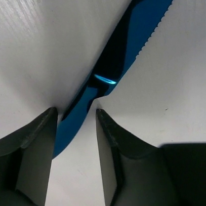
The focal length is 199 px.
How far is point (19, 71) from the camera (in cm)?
12.5
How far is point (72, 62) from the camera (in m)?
0.120
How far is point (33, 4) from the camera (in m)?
0.098
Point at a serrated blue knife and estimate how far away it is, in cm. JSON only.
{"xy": [140, 36], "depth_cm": 10.4}
